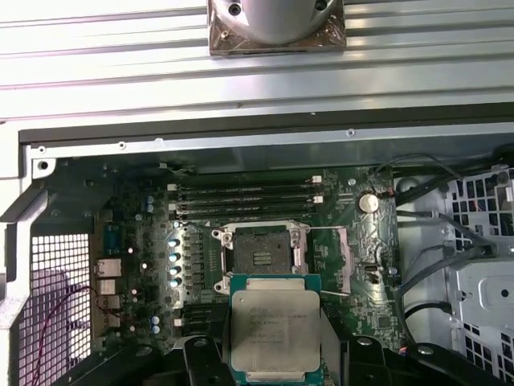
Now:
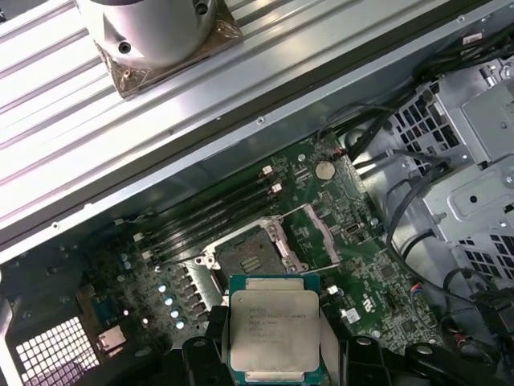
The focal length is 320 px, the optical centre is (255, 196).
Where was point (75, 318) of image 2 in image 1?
[86, 235]
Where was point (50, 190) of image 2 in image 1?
[109, 110]
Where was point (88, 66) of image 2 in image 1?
[189, 12]
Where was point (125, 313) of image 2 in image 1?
[130, 250]
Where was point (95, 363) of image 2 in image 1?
[87, 283]
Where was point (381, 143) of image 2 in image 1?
[429, 201]
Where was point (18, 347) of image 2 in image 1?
[34, 238]
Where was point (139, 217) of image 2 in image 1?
[181, 170]
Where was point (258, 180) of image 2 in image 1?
[302, 185]
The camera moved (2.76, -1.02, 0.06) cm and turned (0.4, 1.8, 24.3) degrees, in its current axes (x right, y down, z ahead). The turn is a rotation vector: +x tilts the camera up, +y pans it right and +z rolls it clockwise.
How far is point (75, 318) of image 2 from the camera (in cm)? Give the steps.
In image 1: (86, 235)
Lens distortion: small
Without the rotation = (86, 235) rotated by (-0.4, -1.8, -24.3) degrees = (105, 307)
Disparity in x = 105 - 75 = 30 px
Pixels from centre = 105 - 255 = -150 px
Depth = (focal length * move right - pixels from centre * move ahead) / disparity = (320 * 2.76 - (-150) * 0.06) / 30 = (883.2 - (-9)) / 30 = 892.2 / 30 = 29.7 cm
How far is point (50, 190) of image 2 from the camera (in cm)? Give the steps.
In image 1: (109, 110)
Lens distortion: small
Without the rotation = (109, 110) rotated by (-0.4, -1.8, -24.3) degrees = (75, 182)
Disparity in x = 75 - 50 = 25 px
Pixels from centre = 75 - 255 = -180 px
Depth = (focal length * move right - pixels from centre * move ahead) / disparity = (320 * 2.76 - (-180) * 0.06) / 25 = (883.2 - (-10.8)) / 25 = 894 / 25 = 35.8 cm
